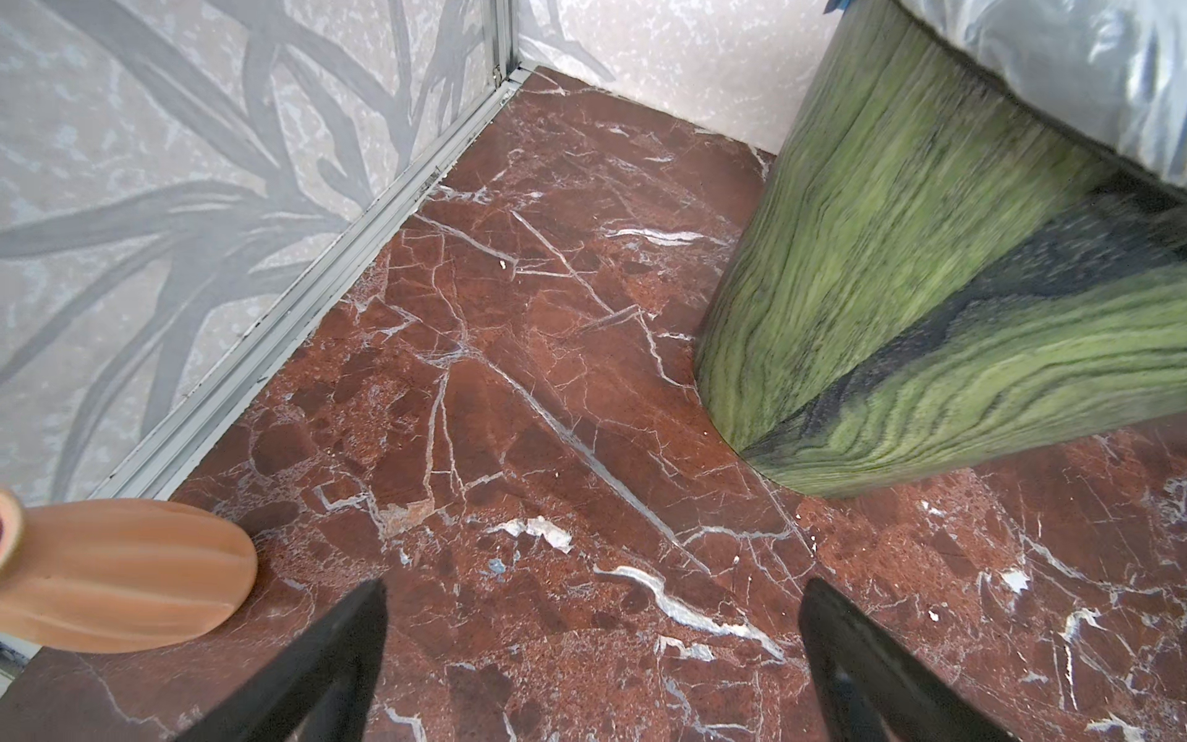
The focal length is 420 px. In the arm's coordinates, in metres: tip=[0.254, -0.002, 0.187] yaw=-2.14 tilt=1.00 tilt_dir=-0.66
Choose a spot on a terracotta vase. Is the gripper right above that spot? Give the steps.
Terracotta vase: pixel (121, 575)
Spot straight below the gripper: (543, 622)
Offset right in the picture ≈ -0.170 m
Offset up in the picture ≈ 0.016 m
Picture right, in the arm's axes = (cos(yaw), sin(yaw)) = (cos(-2.14), sin(-2.14)) = (-0.539, -0.842)
Picture up, in the arm's axes = (-sin(yaw), cos(yaw)) = (0.842, -0.539)
Move = offset right × picture right + offset up × picture up = -0.170 × (-0.539, -0.842) + 0.016 × (0.842, -0.539) = (0.105, 0.135) m
New position = tip + move = (0.254, -0.002) + (0.105, 0.135) = (0.359, 0.133) m
Length of the move = √(0.105² + 0.135²) = 0.171 m
Lined up (within 0.02 m)? 0.171 ≥ 0.02, so no
